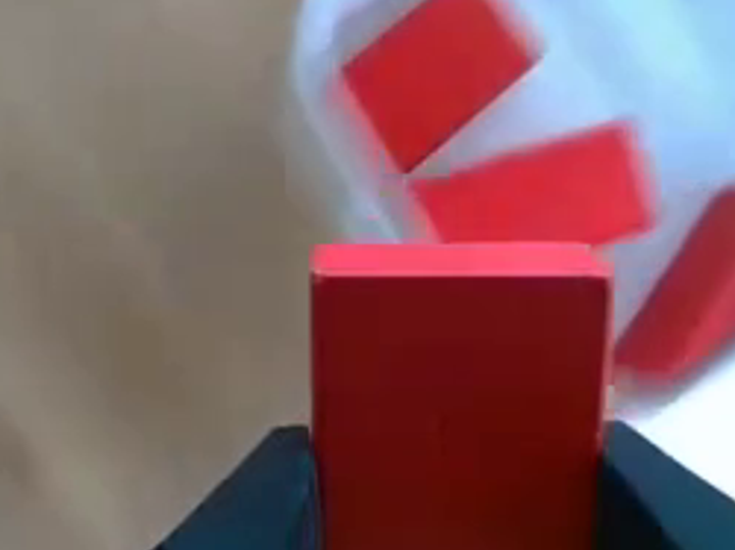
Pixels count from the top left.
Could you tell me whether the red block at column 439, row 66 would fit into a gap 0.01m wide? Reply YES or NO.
NO.
